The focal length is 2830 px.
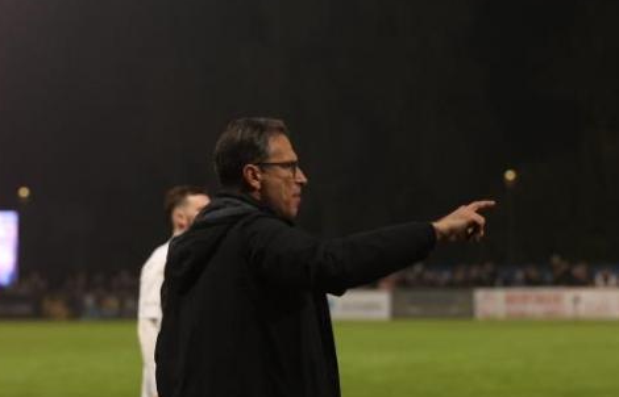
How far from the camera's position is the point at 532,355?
56.8 metres

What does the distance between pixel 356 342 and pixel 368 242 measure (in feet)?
198

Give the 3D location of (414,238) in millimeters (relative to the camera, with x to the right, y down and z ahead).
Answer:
(307, 118, 8313)

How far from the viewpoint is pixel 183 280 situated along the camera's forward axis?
914 centimetres

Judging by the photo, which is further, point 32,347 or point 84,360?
point 32,347

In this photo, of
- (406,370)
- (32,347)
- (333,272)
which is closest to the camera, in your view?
(333,272)

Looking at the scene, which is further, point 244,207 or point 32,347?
point 32,347

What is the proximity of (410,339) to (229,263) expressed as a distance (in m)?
62.2

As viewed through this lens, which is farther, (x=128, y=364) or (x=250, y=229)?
(x=128, y=364)

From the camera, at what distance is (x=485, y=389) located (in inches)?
1629

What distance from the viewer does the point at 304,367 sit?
8.65m

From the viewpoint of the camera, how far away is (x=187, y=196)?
18.9 metres

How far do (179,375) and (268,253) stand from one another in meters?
0.75

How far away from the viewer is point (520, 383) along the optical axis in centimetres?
4339

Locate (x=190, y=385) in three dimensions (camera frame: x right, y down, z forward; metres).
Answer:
(-0.38, 0.59, 8.94)

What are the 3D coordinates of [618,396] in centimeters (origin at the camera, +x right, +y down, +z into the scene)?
(426, 273, 3918)

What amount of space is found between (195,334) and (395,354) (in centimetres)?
4992

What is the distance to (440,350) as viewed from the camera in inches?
2405

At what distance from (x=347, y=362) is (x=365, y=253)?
45692 millimetres

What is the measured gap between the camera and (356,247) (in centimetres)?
826

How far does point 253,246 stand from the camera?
8.62m

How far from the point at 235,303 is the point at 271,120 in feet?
2.80

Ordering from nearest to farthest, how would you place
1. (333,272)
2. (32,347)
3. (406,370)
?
(333,272), (406,370), (32,347)
